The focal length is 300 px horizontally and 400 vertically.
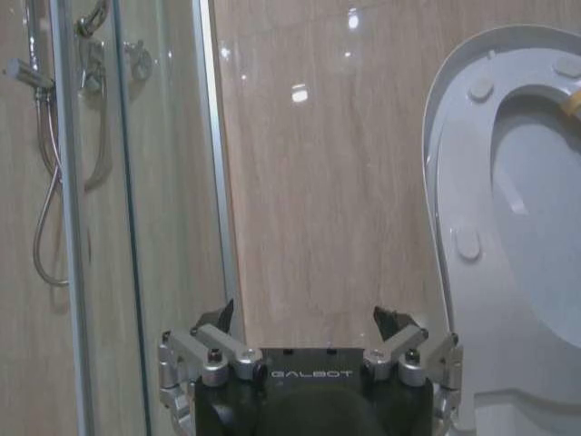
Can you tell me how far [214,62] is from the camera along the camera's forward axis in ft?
2.635

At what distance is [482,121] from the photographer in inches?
18.32

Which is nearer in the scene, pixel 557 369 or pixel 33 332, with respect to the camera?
pixel 557 369

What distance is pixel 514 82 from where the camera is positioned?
1.561 feet

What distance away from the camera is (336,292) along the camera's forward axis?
0.736 metres

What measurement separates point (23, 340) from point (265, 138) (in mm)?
796

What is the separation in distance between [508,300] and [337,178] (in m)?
0.451

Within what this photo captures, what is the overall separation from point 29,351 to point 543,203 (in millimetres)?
1219

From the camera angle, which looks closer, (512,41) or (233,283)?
(512,41)

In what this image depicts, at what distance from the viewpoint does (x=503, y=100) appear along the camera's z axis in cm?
47.2

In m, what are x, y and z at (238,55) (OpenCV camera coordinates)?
(-0.149, -0.355, 0.830)

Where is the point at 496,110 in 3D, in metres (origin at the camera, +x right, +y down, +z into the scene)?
(0.328, -0.136, 0.467)

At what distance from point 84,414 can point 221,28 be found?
30.20 inches

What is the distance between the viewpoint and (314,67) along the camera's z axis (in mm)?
800

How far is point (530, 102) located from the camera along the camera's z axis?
0.481m

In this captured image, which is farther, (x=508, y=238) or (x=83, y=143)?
(x=508, y=238)

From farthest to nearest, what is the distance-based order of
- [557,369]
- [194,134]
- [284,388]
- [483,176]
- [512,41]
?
[194,134]
[512,41]
[483,176]
[557,369]
[284,388]

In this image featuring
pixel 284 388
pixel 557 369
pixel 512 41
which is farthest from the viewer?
pixel 512 41

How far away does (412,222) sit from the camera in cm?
73.6

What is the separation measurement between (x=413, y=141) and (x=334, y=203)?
23.5 cm

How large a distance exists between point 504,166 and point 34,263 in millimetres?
1154

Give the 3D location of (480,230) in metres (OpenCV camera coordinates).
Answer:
(0.266, 0.007, 0.411)

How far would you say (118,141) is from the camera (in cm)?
40.9
